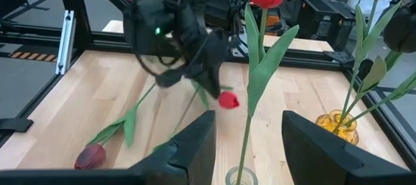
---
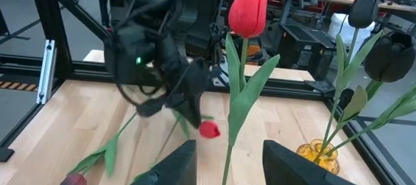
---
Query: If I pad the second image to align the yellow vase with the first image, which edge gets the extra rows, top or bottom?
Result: bottom
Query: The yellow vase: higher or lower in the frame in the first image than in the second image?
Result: higher
